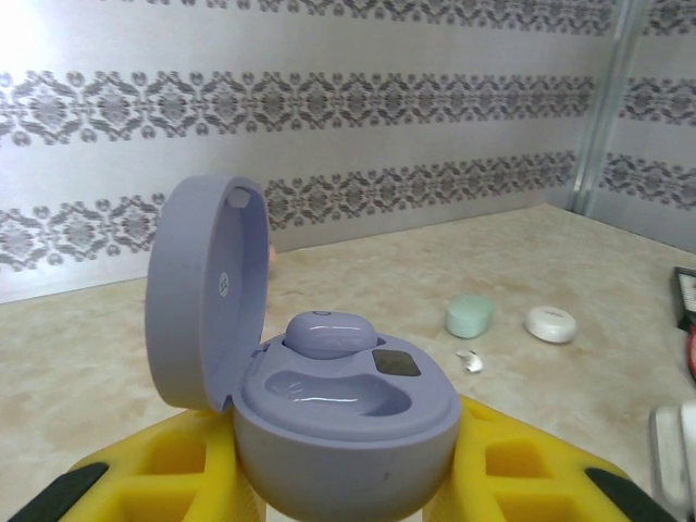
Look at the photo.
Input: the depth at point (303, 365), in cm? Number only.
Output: 8.4
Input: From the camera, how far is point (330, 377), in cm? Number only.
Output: 7.9
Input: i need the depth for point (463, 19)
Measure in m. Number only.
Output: 0.609
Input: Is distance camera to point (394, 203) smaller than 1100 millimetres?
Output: Yes
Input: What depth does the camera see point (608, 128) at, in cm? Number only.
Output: 80.1
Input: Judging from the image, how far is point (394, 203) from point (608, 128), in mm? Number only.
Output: 468
